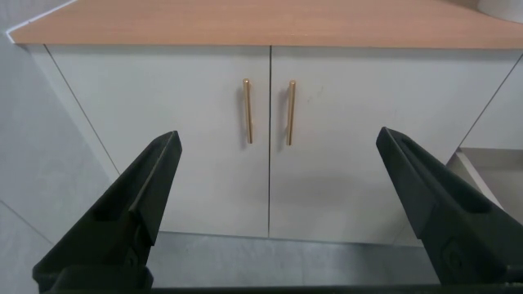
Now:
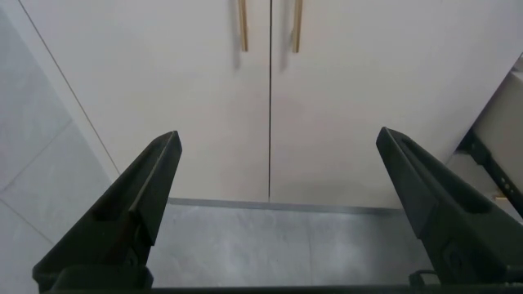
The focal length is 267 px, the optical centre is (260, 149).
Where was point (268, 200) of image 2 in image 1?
[267, 235]
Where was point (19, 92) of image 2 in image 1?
[73, 168]
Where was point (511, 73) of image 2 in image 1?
[457, 153]
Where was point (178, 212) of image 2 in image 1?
[190, 242]
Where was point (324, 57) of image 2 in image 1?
[311, 143]
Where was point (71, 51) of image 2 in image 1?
[113, 135]
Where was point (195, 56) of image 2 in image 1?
[211, 141]
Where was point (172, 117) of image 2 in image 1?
[190, 178]
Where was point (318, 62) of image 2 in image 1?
[306, 146]
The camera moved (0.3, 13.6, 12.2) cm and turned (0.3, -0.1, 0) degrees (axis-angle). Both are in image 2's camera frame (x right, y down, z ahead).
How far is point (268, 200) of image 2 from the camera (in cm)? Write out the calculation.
Same point in image 1: (267, 235)
Lens distortion: small
Without the rotation = (267, 235) rotated by (-0.3, 0.1, 0) degrees = (267, 237)
Shift in y = 237 − 200 = 37 px
Pixels from centre = 237 − 149 = 88 px
Depth = (focal length × move down − pixels from centre × move ahead) ÷ shift = (267 × 13.6 − 88 × 12.2) ÷ 37 = (3631.2 − 1073.6) ÷ 37 = 2557.6 ÷ 37 = 69.1 cm
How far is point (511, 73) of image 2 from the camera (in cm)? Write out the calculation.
Same point in image 1: (457, 153)
Lens distortion: too large to triangulate
Estimated depth ≈ 42.7 cm
